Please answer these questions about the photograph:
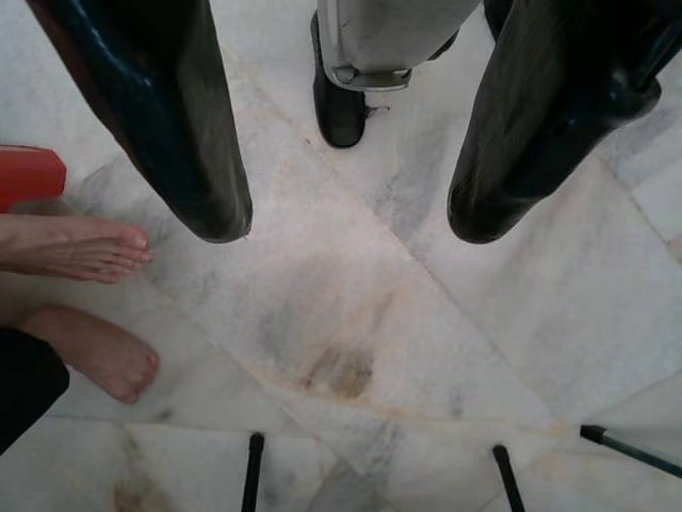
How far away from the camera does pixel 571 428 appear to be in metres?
0.720

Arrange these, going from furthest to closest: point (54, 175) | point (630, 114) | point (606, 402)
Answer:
point (606, 402), point (54, 175), point (630, 114)

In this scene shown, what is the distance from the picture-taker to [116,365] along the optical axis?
24.62 inches

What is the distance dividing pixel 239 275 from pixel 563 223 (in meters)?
0.504

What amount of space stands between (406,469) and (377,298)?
0.305m

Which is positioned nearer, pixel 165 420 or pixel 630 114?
pixel 630 114

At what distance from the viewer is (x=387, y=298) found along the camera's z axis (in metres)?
0.658

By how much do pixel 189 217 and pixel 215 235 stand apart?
1.1 cm

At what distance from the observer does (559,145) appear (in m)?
0.064

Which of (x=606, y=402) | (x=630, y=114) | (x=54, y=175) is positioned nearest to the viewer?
(x=630, y=114)

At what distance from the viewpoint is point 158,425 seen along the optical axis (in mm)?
677

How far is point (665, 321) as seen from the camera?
69.4 cm

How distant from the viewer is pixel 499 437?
2.338 feet

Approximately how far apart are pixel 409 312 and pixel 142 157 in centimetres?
62.4

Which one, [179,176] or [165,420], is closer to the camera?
[179,176]

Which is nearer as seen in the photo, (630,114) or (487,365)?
(630,114)

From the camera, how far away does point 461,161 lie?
9.7 centimetres

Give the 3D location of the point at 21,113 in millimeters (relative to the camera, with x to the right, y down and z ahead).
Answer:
(-437, -200, 579)

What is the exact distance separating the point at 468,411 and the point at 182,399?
463 millimetres

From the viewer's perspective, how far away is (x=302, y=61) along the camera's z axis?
23.20 inches

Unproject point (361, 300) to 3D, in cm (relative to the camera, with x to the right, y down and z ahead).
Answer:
(3.2, 6.1, 65.6)

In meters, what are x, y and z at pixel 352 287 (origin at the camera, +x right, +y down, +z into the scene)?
(0.017, 0.041, 0.651)

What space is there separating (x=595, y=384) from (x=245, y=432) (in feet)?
1.920
